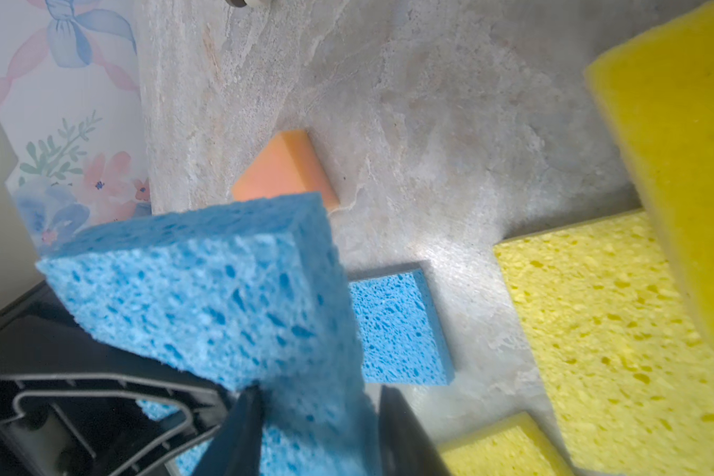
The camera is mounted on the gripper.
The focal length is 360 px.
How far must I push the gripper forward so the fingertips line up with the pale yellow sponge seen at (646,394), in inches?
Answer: 1.9 inches
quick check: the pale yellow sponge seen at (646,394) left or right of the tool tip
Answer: right
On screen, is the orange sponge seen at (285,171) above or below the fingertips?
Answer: above
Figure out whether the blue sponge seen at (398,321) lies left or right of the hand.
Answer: right
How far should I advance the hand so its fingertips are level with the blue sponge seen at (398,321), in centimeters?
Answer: 13.4 centimeters
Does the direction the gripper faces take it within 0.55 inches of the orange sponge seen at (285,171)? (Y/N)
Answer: N
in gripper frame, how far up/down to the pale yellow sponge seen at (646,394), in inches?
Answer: down 2.4 inches
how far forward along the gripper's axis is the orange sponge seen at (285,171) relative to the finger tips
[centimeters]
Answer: 21.1 centimeters
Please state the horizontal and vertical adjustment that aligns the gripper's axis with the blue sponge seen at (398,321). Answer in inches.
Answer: right 2.3 inches; down 4.0 inches
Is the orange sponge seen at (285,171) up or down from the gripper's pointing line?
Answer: down
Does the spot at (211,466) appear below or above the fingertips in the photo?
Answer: below
